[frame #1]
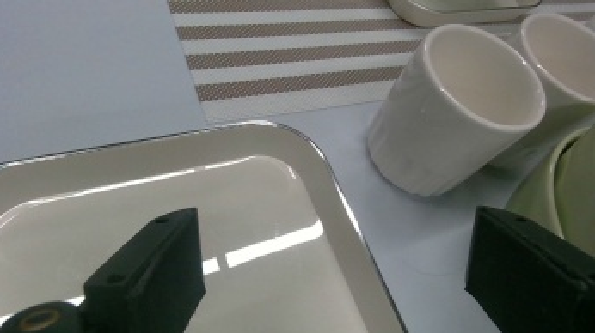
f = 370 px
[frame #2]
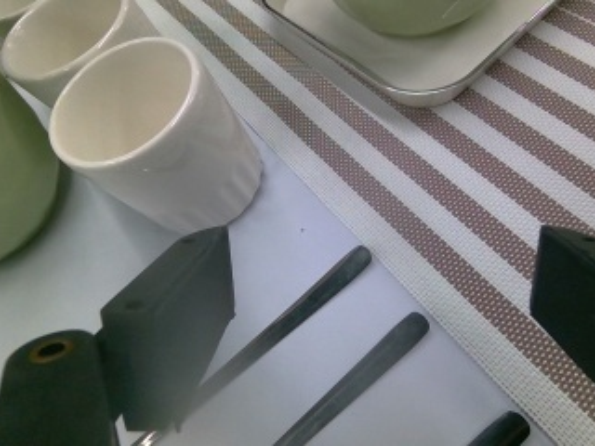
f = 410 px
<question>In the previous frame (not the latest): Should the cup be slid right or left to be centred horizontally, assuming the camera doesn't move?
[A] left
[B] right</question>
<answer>A</answer>
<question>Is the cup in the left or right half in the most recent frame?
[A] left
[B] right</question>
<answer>A</answer>
